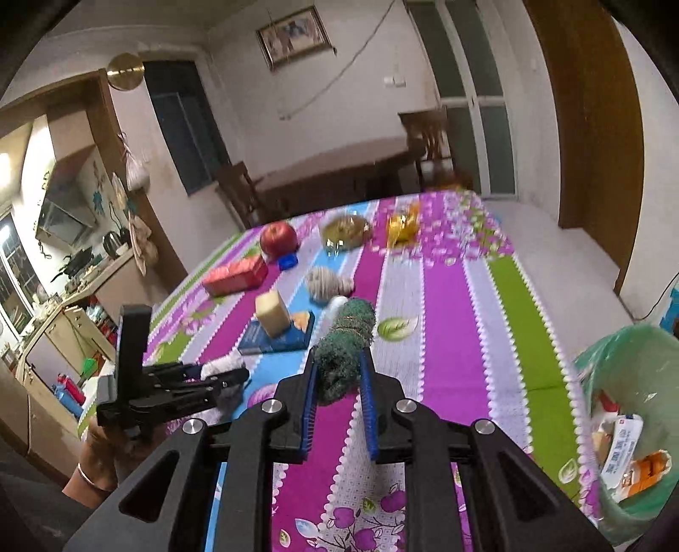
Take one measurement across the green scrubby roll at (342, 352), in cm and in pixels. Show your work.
Actual size ≈ 2.1 cm
Edge pixels: (316, 344), (359, 357)
Size in pixels = √((359 - 316)² + (357 - 344)²) = 45 px
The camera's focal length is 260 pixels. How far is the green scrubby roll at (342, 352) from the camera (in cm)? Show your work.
Depth = focal length · actual size / size in pixels = 260 · 2.1 / 45 = 12.1 cm
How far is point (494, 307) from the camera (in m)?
0.262
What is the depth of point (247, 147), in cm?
228.5
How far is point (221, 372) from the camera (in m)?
0.260
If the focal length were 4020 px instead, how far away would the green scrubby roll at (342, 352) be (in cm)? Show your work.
Depth = focal length · actual size / size in pixels = 4020 · 2.1 / 45 = 187.6 cm
